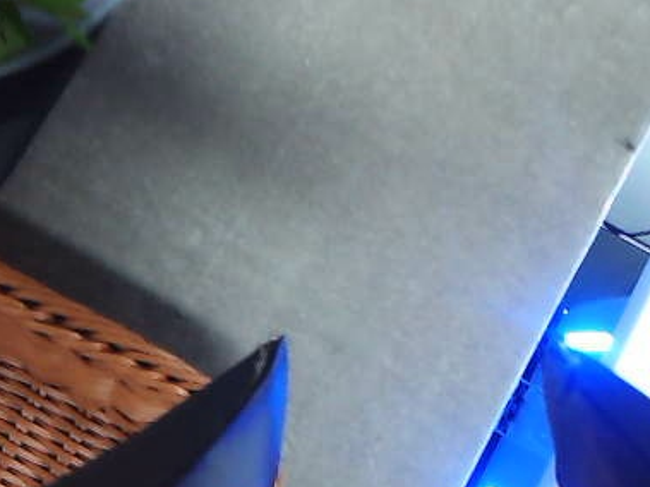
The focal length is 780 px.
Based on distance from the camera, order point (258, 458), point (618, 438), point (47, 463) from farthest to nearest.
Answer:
point (47, 463) > point (258, 458) > point (618, 438)

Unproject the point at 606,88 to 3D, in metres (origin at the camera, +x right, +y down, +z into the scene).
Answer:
(0.133, -0.074, 0.356)

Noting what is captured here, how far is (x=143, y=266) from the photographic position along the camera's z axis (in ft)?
1.160

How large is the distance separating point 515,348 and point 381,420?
0.874 feet

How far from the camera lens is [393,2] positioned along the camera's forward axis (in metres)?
0.357

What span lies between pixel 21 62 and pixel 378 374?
20.0cm

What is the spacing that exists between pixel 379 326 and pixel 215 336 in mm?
72

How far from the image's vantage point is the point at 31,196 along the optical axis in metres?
0.355

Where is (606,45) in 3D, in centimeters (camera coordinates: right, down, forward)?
(13.4, -9.5, 35.7)

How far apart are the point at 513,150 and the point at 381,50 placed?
0.253 ft

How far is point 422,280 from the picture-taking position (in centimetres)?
35.3

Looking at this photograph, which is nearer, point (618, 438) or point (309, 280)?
point (618, 438)

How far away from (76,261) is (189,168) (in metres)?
0.062

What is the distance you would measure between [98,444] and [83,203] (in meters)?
0.103

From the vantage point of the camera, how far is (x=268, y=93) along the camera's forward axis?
35.6 centimetres

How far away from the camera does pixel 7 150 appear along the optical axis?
35.4 centimetres

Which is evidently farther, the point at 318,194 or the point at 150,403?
the point at 318,194

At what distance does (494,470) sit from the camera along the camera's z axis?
0.280 feet

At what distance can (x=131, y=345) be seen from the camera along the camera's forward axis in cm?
29.4

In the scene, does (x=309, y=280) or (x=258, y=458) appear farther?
(x=309, y=280)

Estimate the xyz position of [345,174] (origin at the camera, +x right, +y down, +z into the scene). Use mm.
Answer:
(9, -32, 355)

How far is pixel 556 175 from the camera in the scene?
354 mm

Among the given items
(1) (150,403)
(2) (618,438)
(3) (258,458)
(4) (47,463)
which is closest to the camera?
(2) (618,438)
